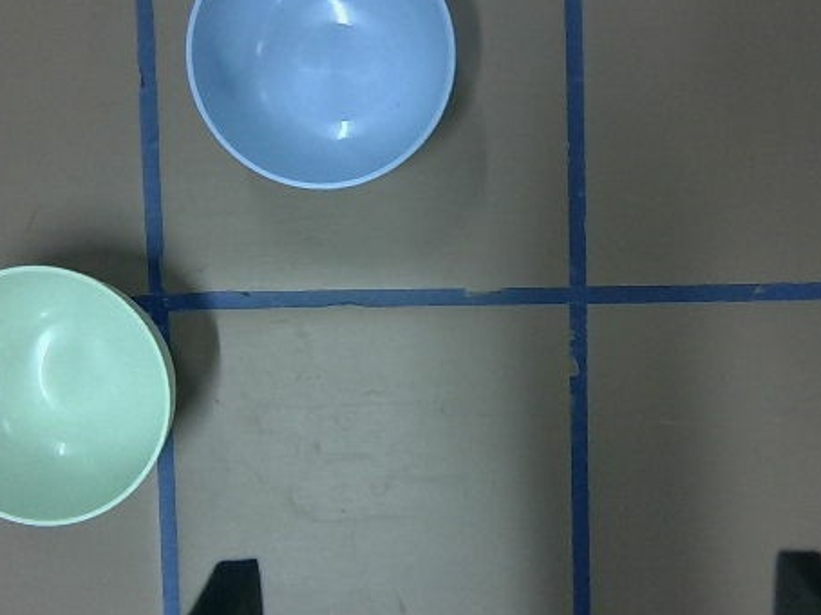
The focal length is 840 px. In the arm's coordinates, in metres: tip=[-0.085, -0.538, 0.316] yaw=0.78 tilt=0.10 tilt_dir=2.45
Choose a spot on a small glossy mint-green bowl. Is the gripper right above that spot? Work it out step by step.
Small glossy mint-green bowl: pixel (42, 373)
Where the gripper would land: (480, 363)
Error right in the image: about -0.252 m
Error up in the image: about 0.001 m
Image right, in the arm's axes = (cos(yaw), sin(yaw)) = (cos(0.78), sin(0.78)) = (0.711, 0.703)
Image up, in the arm's axes = (-sin(yaw), cos(yaw)) = (-0.703, 0.711)
Move = error right * image right + error up * image up = -0.252 * (0.711, 0.703) + 0.001 * (-0.703, 0.711) = (-0.180, -0.176) m
Goal = tip + move = (-0.085, -0.538) + (-0.180, -0.176) = (-0.265, -0.714) m
Length of the move = sqrt((-0.180)^2 + (-0.176)^2) = 0.252 m
Lined up (within 0.02 m)? 0.252 >= 0.02, so no
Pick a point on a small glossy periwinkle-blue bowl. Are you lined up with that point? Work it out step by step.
Small glossy periwinkle-blue bowl: pixel (320, 38)
Where the gripper would land: (480, 363)
Error right in the image: about -0.084 m
Error up in the image: about 0.183 m
Image right, in the arm's axes = (cos(yaw), sin(yaw)) = (cos(0.78), sin(0.78)) = (0.711, 0.703)
Image up, in the arm's axes = (-sin(yaw), cos(yaw)) = (-0.703, 0.711)
Move = error right * image right + error up * image up = -0.084 * (0.711, 0.703) + 0.183 * (-0.703, 0.711) = (-0.188, 0.071) m
Goal = tip + move = (-0.085, -0.538) + (-0.188, 0.071) = (-0.273, -0.467) m
Length of the move = sqrt((-0.188)^2 + 0.071^2) = 0.201 m
Lined up (within 0.02 m)? 0.201 >= 0.02, so no
